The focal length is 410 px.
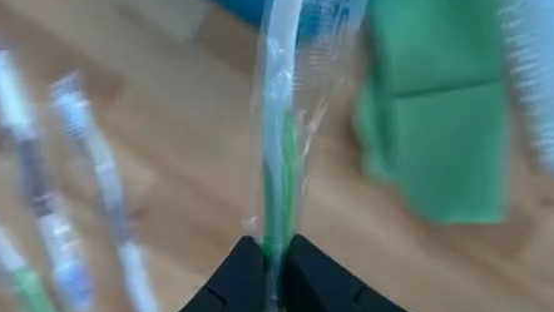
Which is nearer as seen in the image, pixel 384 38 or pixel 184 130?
pixel 184 130

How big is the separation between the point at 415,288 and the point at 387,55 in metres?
0.163

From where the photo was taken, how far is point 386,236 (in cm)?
28.8

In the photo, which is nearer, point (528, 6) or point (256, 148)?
point (256, 148)

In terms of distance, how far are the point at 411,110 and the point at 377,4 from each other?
80 mm

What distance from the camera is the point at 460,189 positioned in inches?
11.28

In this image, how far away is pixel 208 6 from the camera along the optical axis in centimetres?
28.3

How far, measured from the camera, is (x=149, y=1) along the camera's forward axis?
0.276 m

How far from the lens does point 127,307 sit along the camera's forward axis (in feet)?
0.813

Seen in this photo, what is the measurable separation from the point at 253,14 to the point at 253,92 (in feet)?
0.165

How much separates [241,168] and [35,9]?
0.174 meters

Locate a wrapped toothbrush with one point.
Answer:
(282, 143)

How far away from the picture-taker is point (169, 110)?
0.884 ft

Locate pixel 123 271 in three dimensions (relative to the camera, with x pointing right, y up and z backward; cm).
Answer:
(-9.9, -7.5, -25.0)

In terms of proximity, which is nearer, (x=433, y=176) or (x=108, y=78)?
(x=108, y=78)

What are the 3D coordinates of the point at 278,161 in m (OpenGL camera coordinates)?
(0.000, -0.001, -0.101)

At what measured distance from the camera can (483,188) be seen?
28.6 cm

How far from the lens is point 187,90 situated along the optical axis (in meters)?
0.273
